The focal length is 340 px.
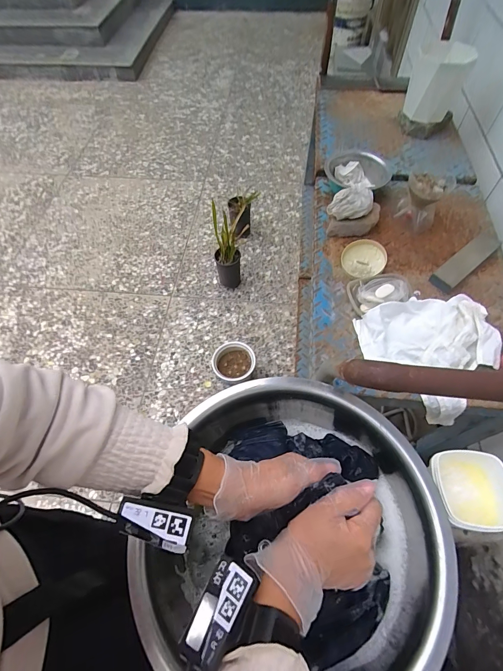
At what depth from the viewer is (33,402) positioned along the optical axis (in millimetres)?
269

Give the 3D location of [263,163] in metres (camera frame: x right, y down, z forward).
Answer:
(0.080, -1.158, 2.261)

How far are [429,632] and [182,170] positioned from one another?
7.844 feet

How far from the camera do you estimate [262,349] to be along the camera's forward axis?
1.471 metres

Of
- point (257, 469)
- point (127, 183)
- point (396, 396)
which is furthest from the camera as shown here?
point (127, 183)

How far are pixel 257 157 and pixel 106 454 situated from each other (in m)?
2.443

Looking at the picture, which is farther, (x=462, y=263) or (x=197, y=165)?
(x=197, y=165)

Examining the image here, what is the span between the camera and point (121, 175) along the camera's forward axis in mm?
2187

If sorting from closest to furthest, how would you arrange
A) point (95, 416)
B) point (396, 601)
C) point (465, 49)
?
point (95, 416)
point (396, 601)
point (465, 49)

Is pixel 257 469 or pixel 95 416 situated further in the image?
pixel 257 469

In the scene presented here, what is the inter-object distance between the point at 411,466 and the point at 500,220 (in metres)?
0.850

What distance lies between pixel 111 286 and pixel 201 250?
1.637 feet

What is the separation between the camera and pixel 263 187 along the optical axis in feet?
6.887

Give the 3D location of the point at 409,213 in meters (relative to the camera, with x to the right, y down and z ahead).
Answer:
(0.388, -0.300, 0.826)

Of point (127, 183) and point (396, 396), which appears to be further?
point (127, 183)

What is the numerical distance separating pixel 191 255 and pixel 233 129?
1.323m

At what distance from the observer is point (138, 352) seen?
147.8 centimetres

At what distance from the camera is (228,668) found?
0.818 feet

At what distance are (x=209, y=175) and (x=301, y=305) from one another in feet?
4.432

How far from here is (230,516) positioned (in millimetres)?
339

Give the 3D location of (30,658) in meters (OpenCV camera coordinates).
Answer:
(-0.196, 0.287, 0.298)

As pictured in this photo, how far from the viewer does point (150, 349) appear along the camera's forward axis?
148.6 centimetres

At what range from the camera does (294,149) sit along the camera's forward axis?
2.308 meters
